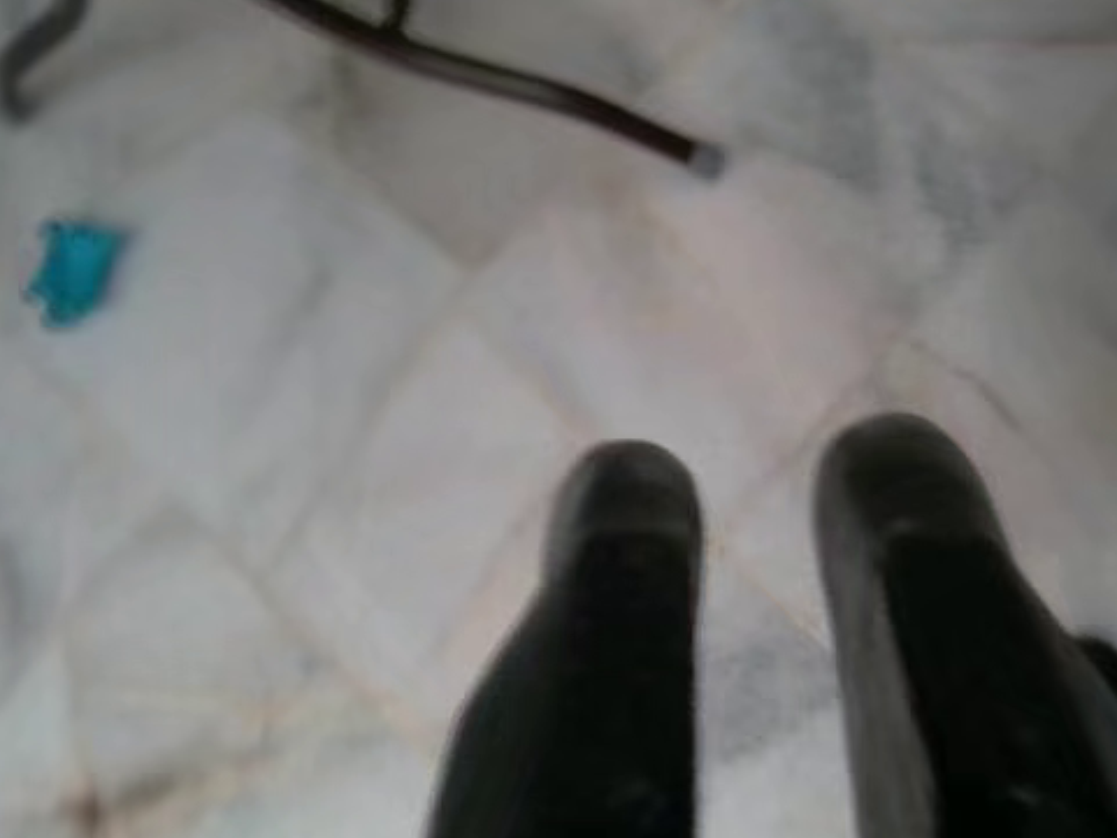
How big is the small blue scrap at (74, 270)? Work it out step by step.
Actual span ≈ 9.5 cm
Edge pixels: (58, 327), (89, 220)
Span in the image = √((89 − 58)² + (327 − 220)²) = 111 px
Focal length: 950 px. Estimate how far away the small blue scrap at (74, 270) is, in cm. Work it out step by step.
Depth = focal length × actual span ÷ span in the image = 950 × 9.5 ÷ 111 = 81.3 cm
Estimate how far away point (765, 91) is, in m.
0.671
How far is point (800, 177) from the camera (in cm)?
65.7
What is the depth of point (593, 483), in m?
0.098
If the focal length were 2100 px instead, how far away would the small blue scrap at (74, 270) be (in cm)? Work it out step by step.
Depth = focal length × actual span ÷ span in the image = 2100 × 9.5 ÷ 111 = 179.7 cm
